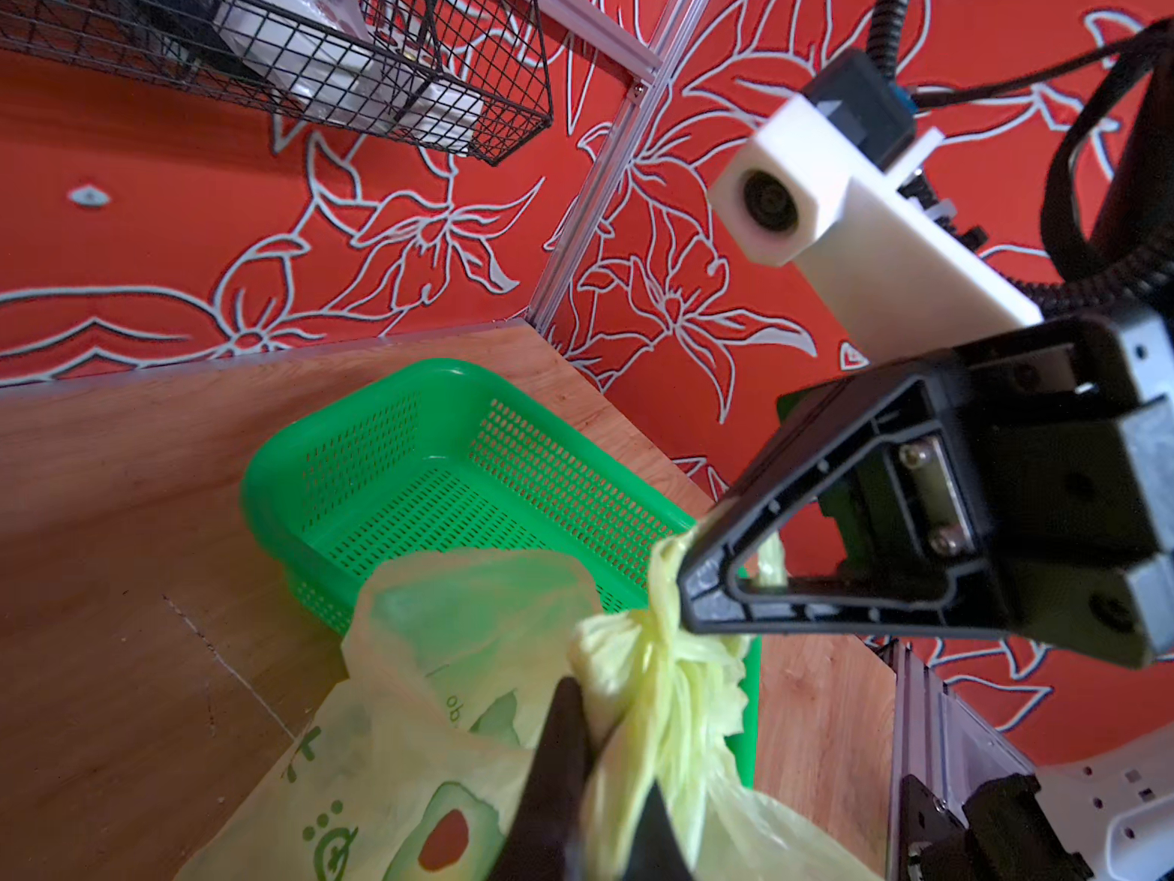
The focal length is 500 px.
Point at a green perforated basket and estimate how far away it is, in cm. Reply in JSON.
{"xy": [436, 461], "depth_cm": 50.6}
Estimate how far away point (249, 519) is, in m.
0.292
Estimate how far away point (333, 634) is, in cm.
35.3
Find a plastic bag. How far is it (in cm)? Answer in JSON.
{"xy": [657, 677], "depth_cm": 8.7}
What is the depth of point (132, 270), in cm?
39.4
